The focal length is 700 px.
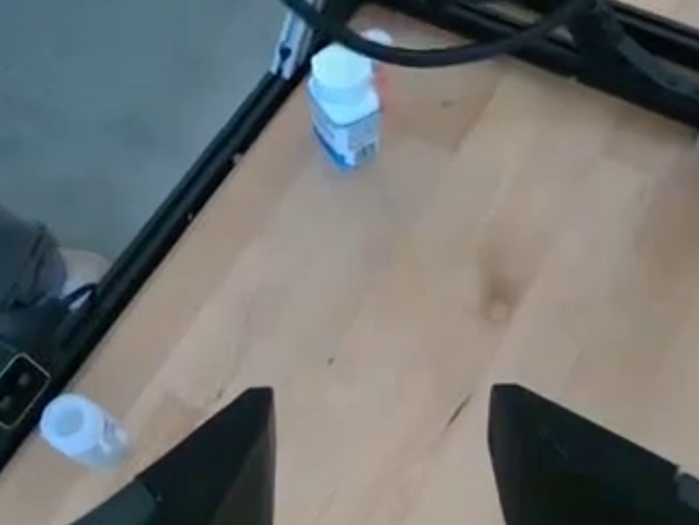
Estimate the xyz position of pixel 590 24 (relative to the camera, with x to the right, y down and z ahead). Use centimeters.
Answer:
(17.5, -17.3, 51.9)

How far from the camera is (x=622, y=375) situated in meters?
0.448

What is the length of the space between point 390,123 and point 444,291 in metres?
0.152

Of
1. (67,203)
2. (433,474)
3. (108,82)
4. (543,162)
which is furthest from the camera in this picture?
(108,82)

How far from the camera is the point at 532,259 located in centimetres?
49.2

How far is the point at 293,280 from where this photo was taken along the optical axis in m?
0.492

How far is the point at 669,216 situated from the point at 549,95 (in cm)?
13.5

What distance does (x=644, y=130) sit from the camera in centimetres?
54.2

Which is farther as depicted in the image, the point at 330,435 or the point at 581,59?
the point at 581,59

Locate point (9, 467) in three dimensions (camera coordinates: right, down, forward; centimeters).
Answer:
(-22.2, 13.4, 43.6)

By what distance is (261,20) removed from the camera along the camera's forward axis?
68.49 inches

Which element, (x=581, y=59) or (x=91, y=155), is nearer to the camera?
(x=581, y=59)

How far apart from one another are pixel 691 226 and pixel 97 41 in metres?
1.592

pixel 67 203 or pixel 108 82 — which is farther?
pixel 108 82

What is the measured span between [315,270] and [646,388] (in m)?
0.233

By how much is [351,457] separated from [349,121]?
0.227 metres

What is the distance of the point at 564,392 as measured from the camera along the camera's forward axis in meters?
0.444

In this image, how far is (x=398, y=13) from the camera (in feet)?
2.007

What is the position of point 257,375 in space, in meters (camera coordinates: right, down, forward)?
(-0.062, 0.076, 0.459)

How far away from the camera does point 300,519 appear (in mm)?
412

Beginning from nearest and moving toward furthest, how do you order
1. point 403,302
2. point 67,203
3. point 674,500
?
1. point 674,500
2. point 403,302
3. point 67,203

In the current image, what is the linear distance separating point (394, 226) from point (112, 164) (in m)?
1.194

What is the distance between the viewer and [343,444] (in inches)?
17.07
